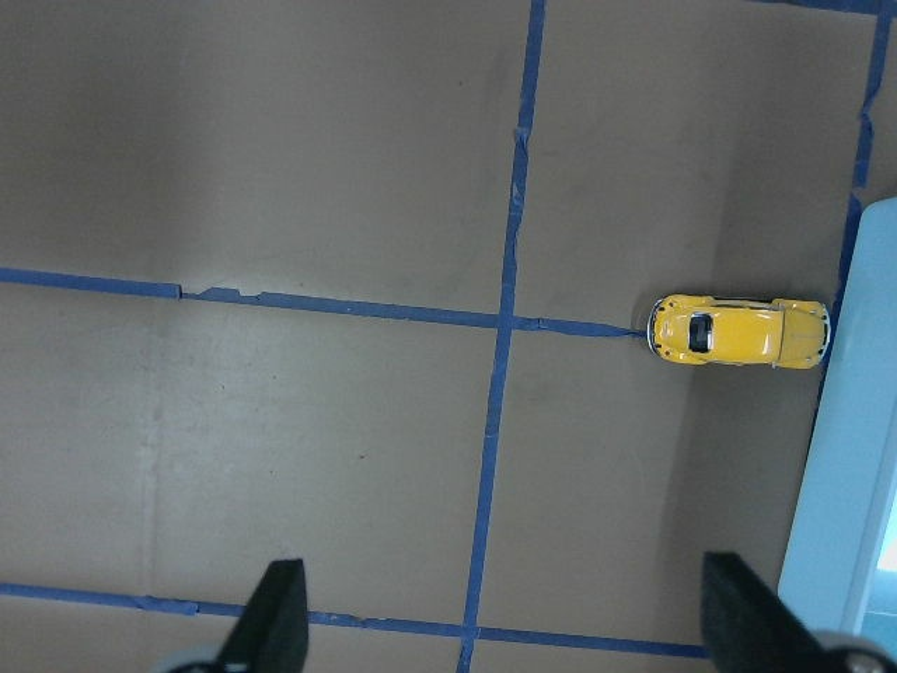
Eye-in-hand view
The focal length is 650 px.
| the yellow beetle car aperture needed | 2 inches. |
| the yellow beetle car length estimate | 5 inches. |
